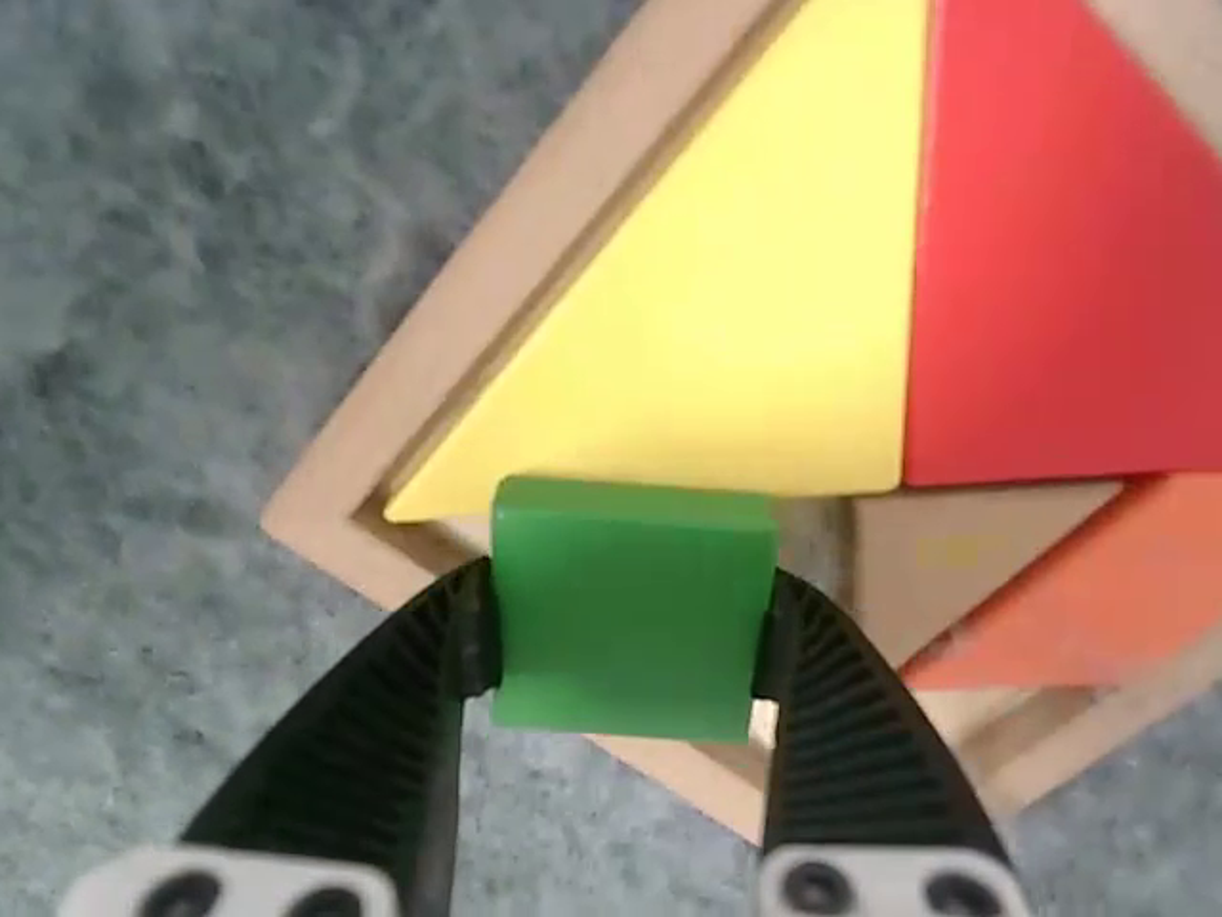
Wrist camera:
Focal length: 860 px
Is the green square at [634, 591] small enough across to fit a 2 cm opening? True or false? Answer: False
